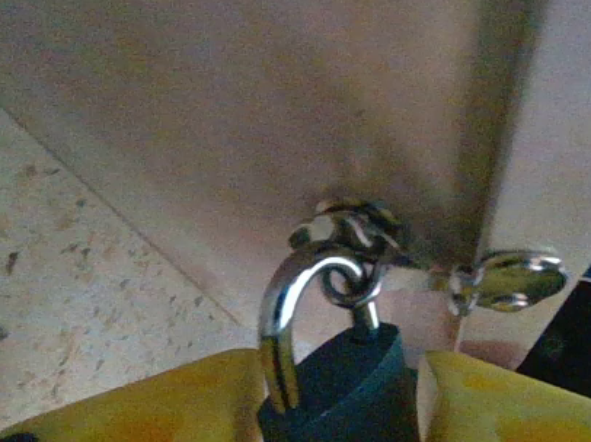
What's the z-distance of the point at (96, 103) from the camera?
Approx. 0.077 m
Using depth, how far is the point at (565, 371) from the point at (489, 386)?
Approx. 0.105 m
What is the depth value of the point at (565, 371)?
Approx. 0.164 m
